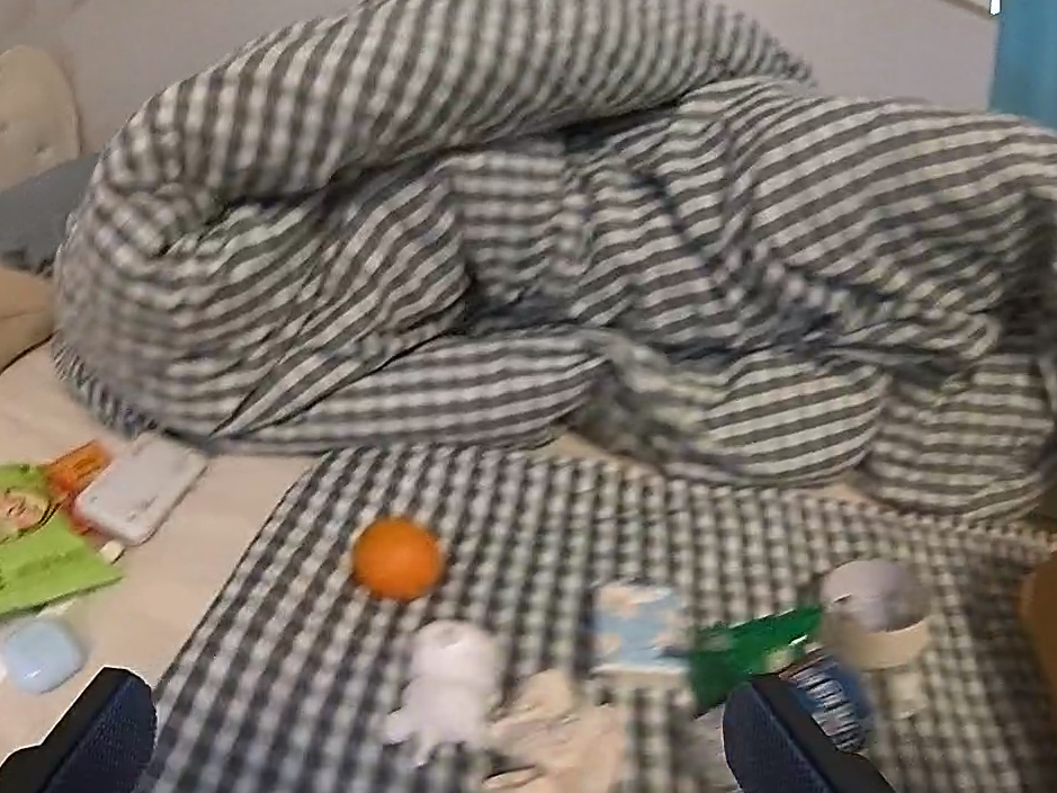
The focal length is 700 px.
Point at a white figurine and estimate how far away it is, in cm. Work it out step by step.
Location: (454, 665)
Edge pixels: (424, 763), (471, 624)
Size in pixels = √((471 - 424)² + (763 - 624)²) = 147 px
Real size ≈ 7.6 cm
Distance from the camera = focal length · real size / size in pixels = 700 · 7.6 / 147 = 36.2 cm
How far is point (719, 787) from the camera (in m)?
0.32
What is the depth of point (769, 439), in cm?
50.3
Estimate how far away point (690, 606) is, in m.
0.42
